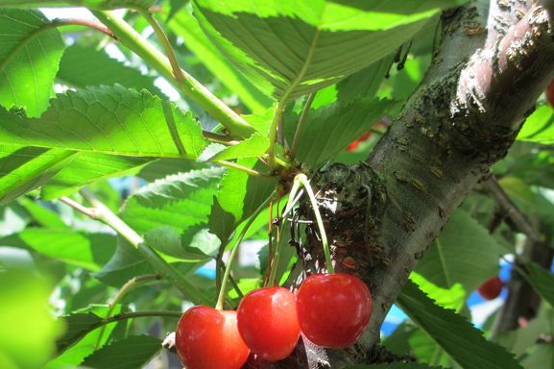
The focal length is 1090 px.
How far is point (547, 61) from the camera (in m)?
0.292
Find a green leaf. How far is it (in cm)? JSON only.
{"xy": [467, 343], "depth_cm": 34.9}
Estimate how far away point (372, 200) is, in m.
0.304
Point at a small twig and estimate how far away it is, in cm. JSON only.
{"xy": [137, 244], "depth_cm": 36.6}
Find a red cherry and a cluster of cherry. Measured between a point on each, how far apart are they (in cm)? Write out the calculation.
Red cherry: pixel (210, 342), depth ≈ 30.0 cm
Cluster of cherry: pixel (273, 323), depth ≈ 29.0 cm
Offset in the image plane ≈ 1.8 cm
Depth offset = 30.0 - 29.0 = 1.0 cm
Total distance = √(offset in the image plane² + depth offset²) = √(1.8² + 1.0²) = 2.1 cm
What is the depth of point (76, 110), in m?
0.296
